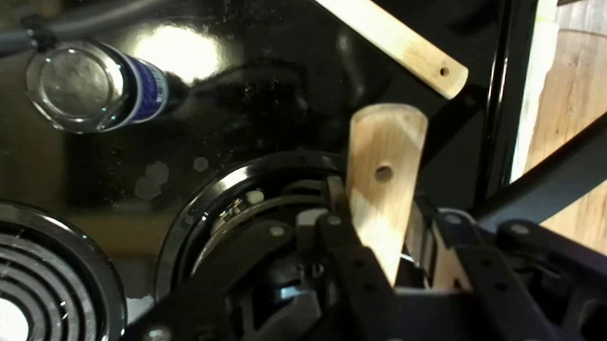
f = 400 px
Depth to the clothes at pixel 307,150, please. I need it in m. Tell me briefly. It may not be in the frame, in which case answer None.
None
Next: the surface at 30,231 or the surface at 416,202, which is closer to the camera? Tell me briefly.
Going with the surface at 416,202.
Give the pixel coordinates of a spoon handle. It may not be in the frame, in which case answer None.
385,147
